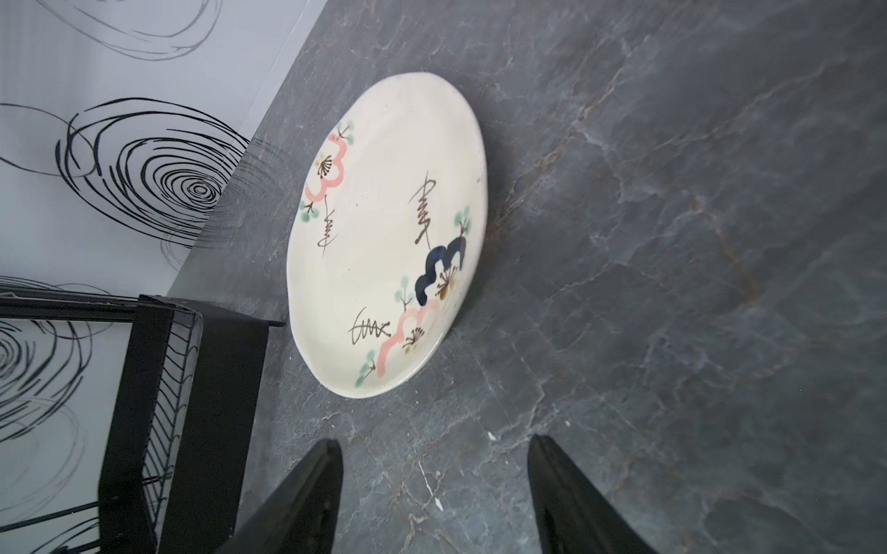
left/right shift for the flowered plate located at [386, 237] (centimeters; use signs: + is right): -3
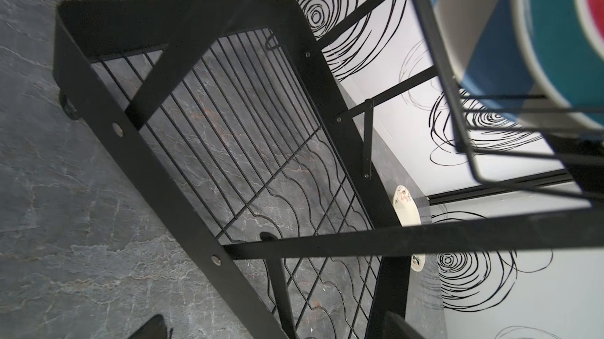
left/right shift for the dish rack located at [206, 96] (centimeters; count right as positive): -7
